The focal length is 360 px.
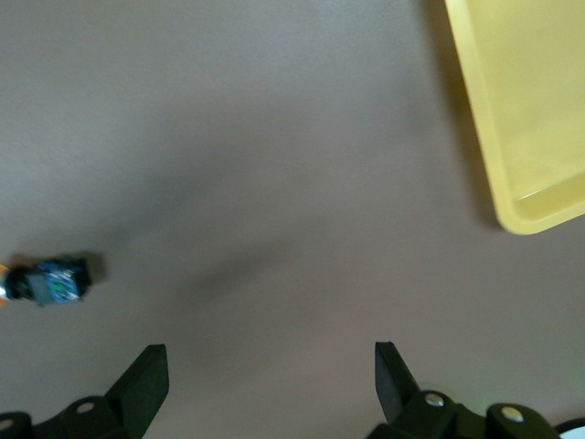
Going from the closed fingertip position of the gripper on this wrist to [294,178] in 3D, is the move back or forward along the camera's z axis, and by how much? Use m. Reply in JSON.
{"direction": "forward", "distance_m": 0.163}

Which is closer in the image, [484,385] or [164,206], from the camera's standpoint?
[164,206]

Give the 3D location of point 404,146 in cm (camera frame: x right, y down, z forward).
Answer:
(10.0, -6.8, 32.3)

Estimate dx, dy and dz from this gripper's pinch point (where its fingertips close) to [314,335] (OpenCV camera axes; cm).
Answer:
(3.4, 7.0, 23.7)

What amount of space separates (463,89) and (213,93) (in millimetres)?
215

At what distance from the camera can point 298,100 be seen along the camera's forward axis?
0.30 m

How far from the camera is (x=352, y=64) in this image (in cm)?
29.2

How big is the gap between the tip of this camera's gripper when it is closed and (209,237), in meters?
0.20

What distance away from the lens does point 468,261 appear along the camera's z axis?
0.38 meters

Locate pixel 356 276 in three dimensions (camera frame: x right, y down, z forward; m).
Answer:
(0.066, 0.059, 0.374)

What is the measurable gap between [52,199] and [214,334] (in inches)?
8.18

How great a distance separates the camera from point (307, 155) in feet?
1.05

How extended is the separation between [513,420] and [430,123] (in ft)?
0.89

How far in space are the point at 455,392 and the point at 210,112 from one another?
45.0 centimetres

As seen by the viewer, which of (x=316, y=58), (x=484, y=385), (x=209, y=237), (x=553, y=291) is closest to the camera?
(x=316, y=58)

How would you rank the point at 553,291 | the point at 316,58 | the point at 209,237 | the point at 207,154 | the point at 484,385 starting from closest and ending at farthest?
the point at 316,58 < the point at 207,154 < the point at 209,237 < the point at 553,291 < the point at 484,385

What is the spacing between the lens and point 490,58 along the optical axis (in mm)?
297

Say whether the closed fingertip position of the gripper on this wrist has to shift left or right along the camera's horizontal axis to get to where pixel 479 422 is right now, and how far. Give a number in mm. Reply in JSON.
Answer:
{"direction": "right", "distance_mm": 64}

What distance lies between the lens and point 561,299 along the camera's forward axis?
0.41 metres

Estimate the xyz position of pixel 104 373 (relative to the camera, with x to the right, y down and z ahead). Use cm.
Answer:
(-21.7, 17.4, 40.0)

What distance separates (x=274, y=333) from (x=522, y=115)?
328mm

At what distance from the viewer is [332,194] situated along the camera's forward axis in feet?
1.10

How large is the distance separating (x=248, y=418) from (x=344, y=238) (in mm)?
273

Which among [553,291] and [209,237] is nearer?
[209,237]

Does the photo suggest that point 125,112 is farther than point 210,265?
No

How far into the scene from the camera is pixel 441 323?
0.41m

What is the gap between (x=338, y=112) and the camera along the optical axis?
0.31 m
